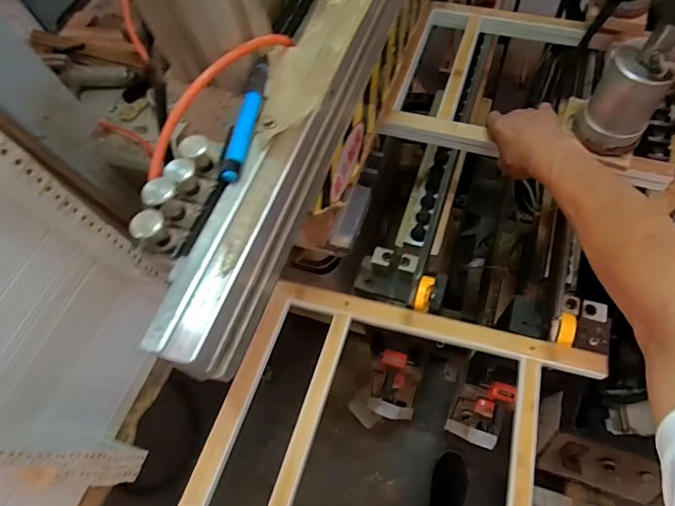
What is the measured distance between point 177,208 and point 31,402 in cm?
51.5

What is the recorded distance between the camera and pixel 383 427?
1362 millimetres

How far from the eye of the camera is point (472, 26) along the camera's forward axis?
0.674m

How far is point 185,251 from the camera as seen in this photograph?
287 millimetres

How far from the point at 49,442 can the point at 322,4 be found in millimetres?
700

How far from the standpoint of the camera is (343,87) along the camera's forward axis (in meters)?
0.390

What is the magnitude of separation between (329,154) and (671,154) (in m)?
0.525

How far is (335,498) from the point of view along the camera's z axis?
4.277 feet

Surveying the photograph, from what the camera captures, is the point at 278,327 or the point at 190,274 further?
the point at 278,327

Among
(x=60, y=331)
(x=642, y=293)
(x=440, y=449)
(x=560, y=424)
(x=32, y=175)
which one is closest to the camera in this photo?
(x=642, y=293)

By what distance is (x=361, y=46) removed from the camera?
0.408 meters

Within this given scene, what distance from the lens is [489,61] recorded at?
0.887 m

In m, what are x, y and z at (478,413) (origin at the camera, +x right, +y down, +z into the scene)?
(0.343, 0.391, 0.998)

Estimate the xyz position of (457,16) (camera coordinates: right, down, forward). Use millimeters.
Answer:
(204, -401, 696)

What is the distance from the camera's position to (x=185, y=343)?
267mm

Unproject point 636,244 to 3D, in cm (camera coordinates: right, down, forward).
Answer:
(21.4, -0.6, 28.3)

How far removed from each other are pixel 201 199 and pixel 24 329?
1.461ft

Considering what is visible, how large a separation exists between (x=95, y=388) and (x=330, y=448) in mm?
847

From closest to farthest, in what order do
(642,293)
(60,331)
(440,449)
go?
(642,293), (60,331), (440,449)

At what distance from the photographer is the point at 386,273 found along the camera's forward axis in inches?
24.04

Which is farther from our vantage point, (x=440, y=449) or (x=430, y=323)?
(x=440, y=449)

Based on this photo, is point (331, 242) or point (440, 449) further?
point (440, 449)

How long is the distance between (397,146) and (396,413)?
2.998 feet
